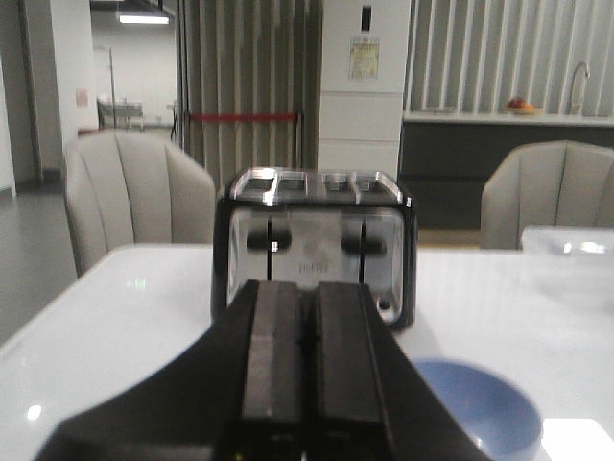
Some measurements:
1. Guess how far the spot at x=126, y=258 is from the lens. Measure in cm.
86.7 centimeters.
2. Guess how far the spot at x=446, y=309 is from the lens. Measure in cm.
69.4 centimeters.
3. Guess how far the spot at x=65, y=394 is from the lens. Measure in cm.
47.4 centimeters.
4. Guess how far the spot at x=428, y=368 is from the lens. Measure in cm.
45.1 centimeters.
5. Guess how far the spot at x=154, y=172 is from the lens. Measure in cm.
159.5 centimeters.
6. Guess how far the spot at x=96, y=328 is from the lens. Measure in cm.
60.3 centimeters.
